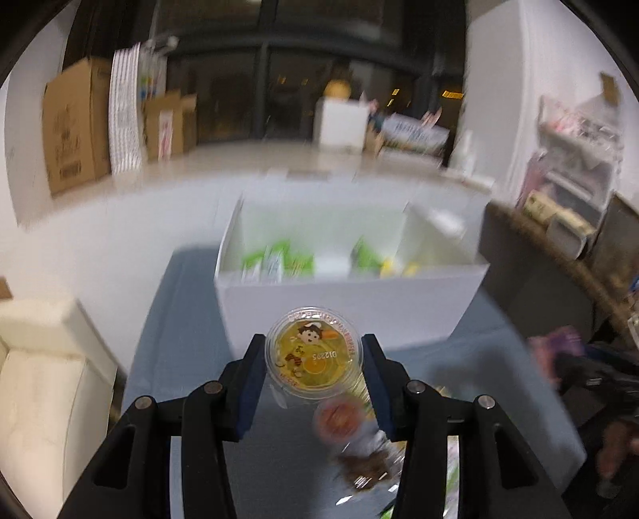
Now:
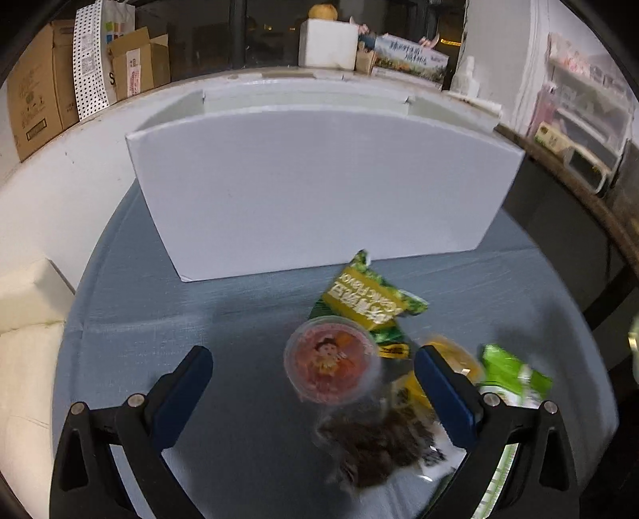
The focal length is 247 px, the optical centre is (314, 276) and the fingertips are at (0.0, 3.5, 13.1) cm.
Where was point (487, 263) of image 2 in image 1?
[459, 347]
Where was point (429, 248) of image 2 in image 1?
[411, 339]
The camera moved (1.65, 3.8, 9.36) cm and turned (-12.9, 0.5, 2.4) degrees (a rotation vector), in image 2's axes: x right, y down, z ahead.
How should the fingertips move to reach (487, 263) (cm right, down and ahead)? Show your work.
Match in image 1: (459, 347)
Lens distortion: too large to triangulate
Depth by eye ≈ 21.1 cm
Right of the camera ≈ 18.0 cm
Down from the camera ≈ -1.3 cm
From the fingertips = (right, down, depth) − fingertips = (18.0, -1.3, 21.1) − (0.0, 3.5, 13.1) = (18.0, -4.8, 8.0) cm
Between the fingers? no
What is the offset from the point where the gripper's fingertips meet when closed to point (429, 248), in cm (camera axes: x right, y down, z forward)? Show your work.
Match in image 1: (411, 339)
Lens distortion: too large to triangulate
Depth by eye ≈ 20.2 cm
Right of the camera ≈ 10.2 cm
Down from the camera ≈ -2.4 cm
From the fingertips = (right, down, depth) − fingertips = (10.2, -2.4, 20.2) − (0.0, 3.5, 13.1) = (10.2, -5.9, 7.1) cm
Between the fingers? no
